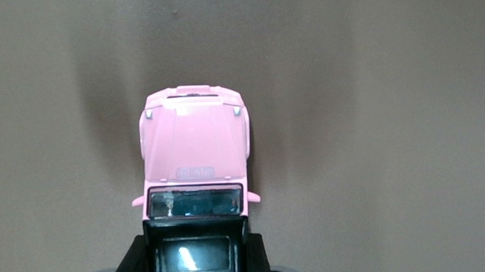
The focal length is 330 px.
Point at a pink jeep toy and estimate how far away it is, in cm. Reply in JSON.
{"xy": [193, 127], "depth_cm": 13.9}
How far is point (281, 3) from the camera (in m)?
0.159
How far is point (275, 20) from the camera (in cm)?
16.0
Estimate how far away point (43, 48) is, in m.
0.160
